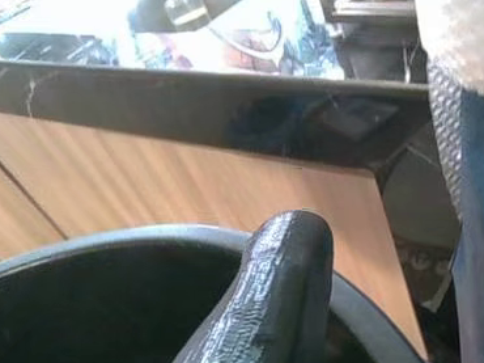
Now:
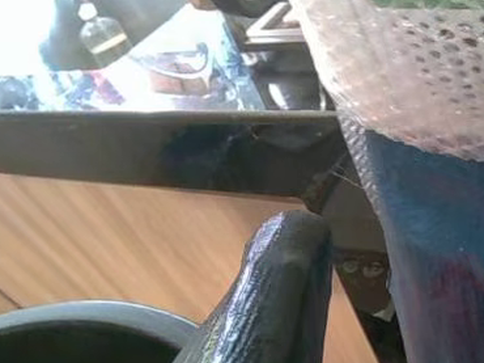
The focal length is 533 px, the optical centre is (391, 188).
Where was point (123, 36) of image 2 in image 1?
[203, 9]
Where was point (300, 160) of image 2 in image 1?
[376, 133]
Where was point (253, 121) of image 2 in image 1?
[335, 89]
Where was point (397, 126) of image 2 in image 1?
out of view
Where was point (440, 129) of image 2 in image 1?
out of view
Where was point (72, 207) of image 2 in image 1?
[146, 166]
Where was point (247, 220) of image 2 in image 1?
[313, 192]
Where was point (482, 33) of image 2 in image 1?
out of view
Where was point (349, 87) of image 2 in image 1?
[459, 43]
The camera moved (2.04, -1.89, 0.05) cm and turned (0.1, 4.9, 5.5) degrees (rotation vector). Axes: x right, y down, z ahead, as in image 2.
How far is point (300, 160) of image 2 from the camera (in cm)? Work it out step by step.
Same point in image 1: (376, 133)
Lens distortion: small
With the camera's turn undone = (376, 133) rotated by (-0.1, -4.9, -5.5) degrees = (325, 137)
Disparity in x = 325 − 300 = 25 px
Pixels from centre = 325 − 391 = -66 px
Depth = (focal length × move right − pixels from centre × move ahead) / disparity = (533 × 2.04 − (-66) × 0.05) / 25 = (1087.32 − (-3.3)) / 25 = 1090.62 / 25 = 43.6 cm
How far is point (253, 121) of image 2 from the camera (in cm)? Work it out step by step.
Same point in image 1: (335, 89)
Lens distortion: small
With the camera's turn undone = (335, 89) rotated by (-0.1, -4.9, -5.5) degrees = (279, 97)
Disparity in x = 279 − 253 = 26 px
Pixels from centre = 279 − 391 = -112 px
Depth = (focal length × move right − pixels from centre × move ahead) / disparity = (533 × 2.04 − (-112) × 0.05) / 26 = (1087.32 − (-5.6)) / 26 = 1092.92 / 26 = 42.0 cm
